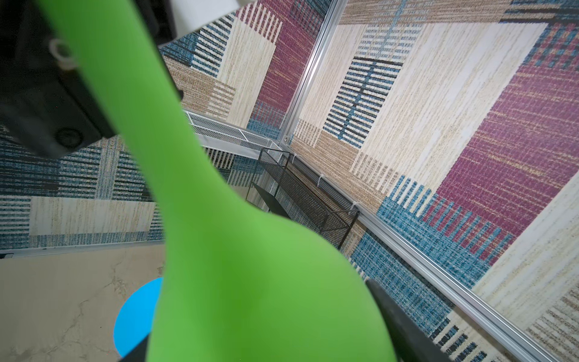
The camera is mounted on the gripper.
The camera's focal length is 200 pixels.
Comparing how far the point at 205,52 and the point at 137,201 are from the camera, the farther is the point at 137,201.
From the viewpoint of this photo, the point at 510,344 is 12.1 in away.
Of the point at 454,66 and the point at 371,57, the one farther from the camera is the point at 371,57.
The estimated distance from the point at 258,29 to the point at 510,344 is 31.6 in.
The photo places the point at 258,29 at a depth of 22.8 in.
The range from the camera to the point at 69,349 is 14.6 in.
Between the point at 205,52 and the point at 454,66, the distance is 22.8 in.
